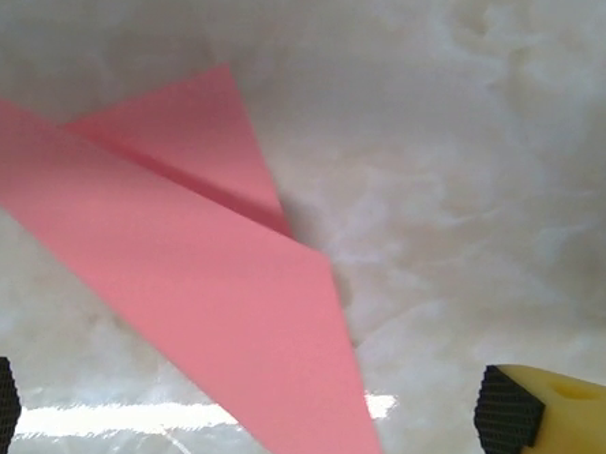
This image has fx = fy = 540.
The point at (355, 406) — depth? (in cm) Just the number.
18.9
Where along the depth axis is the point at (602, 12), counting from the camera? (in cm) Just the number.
19.1
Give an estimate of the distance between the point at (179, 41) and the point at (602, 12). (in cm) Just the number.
14.6
